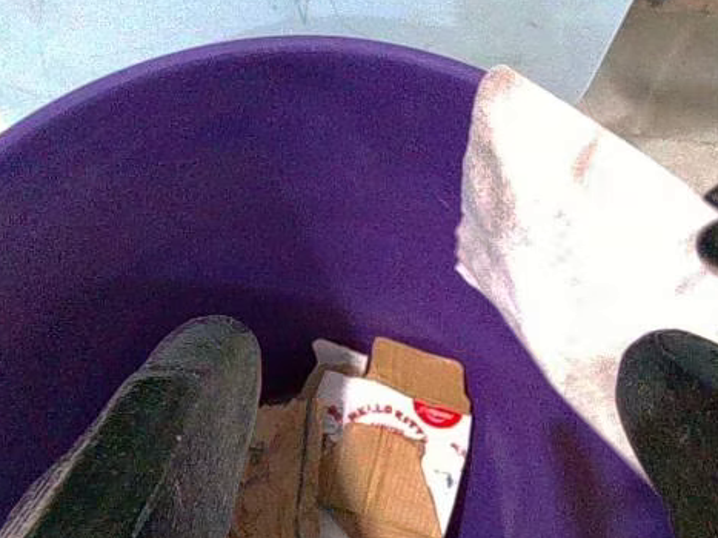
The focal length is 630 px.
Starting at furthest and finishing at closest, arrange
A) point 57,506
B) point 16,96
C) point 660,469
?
point 16,96 → point 660,469 → point 57,506

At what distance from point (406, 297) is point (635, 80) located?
2.780 ft

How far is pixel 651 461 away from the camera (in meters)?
0.090

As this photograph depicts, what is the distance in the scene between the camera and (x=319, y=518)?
0.401 metres

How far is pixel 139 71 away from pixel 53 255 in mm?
78

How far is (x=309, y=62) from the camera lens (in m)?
0.242

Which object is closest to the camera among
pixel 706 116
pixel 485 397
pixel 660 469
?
pixel 660 469

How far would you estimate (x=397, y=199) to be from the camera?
31.2 centimetres

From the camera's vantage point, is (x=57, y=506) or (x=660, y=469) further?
(x=660, y=469)

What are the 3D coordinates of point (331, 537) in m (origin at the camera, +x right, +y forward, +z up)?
(-0.019, 0.404, -0.178)

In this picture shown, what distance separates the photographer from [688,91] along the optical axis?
1.032m

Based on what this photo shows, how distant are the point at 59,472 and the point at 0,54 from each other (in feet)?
0.970

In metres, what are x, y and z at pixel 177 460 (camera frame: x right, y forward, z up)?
(-0.019, 0.067, -0.021)

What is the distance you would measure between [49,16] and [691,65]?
3.532ft

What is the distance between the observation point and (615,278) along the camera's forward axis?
0.723 ft

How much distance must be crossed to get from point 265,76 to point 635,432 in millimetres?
196

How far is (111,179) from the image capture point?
24.6cm

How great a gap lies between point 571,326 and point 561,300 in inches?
0.44

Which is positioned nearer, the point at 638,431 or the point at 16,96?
the point at 638,431

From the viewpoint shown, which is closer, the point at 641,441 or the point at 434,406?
the point at 641,441

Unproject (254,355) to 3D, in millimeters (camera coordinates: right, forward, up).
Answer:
(-17, 101, -14)

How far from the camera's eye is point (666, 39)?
1.085 m

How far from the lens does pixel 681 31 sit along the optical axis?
1.097m
